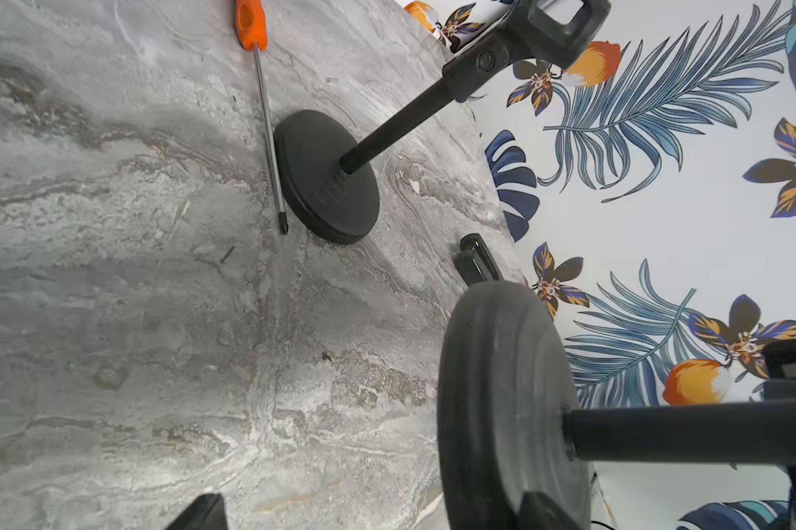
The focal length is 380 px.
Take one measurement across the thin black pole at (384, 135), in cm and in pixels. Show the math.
Actual span ≈ 10.3 cm
Opposite edges: (341, 169), (446, 89)
Span in pixels = √((446 - 341)² + (169 - 89)²) = 132 px
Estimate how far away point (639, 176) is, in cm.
61.7
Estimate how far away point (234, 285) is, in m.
0.24
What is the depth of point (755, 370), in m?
0.54
